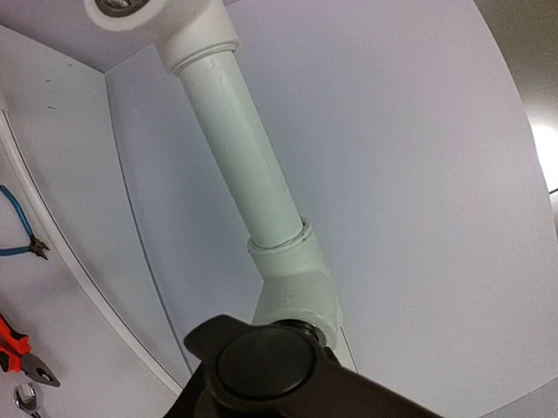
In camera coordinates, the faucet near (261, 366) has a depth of 6.6 cm.
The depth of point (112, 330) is 44.5 cm.
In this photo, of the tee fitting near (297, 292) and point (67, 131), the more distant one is point (67, 131).
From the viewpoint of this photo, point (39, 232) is 35.9 cm away.
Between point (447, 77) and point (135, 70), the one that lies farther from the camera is point (135, 70).
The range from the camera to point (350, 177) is 55.6 cm.
